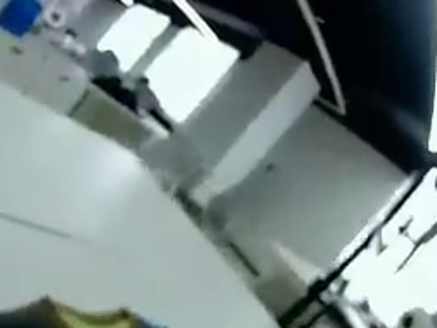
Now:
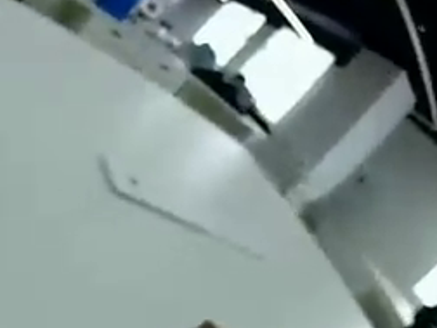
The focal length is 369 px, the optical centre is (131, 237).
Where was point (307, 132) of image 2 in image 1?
[212, 128]
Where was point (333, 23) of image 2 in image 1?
[235, 20]
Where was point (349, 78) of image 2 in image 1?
[252, 72]
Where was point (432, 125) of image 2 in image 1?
[338, 110]
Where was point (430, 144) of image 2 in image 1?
[339, 128]
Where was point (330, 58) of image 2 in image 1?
[235, 53]
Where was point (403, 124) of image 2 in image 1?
[309, 110]
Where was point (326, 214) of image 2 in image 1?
[234, 206]
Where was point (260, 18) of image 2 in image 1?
[165, 19]
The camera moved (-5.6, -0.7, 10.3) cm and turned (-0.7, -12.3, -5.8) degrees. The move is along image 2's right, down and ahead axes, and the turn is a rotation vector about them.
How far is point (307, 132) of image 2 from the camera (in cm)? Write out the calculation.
Same point in image 1: (212, 128)
Lens distortion: too large to triangulate
Estimated depth ≈ 390.2 cm
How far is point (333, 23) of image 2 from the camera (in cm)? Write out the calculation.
Same point in image 1: (235, 20)
Lens distortion: too large to triangulate
Estimated depth ≈ 372.7 cm
